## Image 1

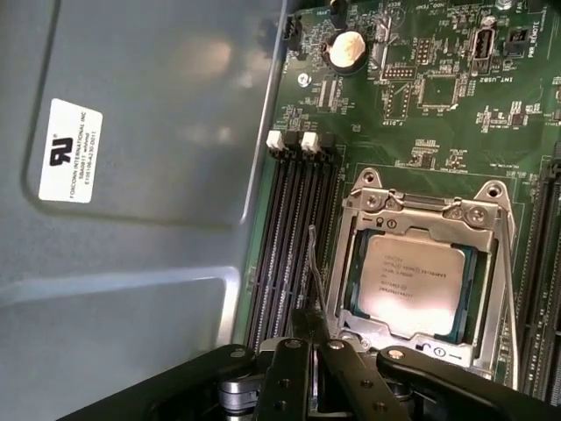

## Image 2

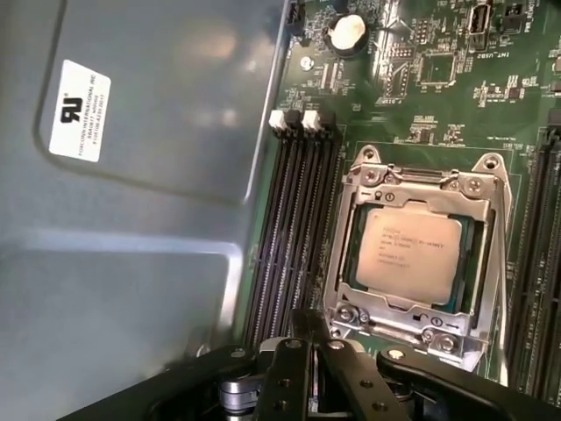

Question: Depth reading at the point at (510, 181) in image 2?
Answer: 14.9 centimetres

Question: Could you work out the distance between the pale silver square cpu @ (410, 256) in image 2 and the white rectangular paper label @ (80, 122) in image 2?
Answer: 14.2 centimetres

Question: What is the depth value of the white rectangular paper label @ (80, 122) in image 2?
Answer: 11.4 centimetres

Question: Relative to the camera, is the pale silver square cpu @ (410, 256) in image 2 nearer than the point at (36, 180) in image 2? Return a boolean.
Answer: false

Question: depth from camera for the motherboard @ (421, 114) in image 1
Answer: 16.8 centimetres

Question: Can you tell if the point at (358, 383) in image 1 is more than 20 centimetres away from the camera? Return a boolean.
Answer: false

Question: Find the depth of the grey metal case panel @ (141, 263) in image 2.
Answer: 14.8 centimetres

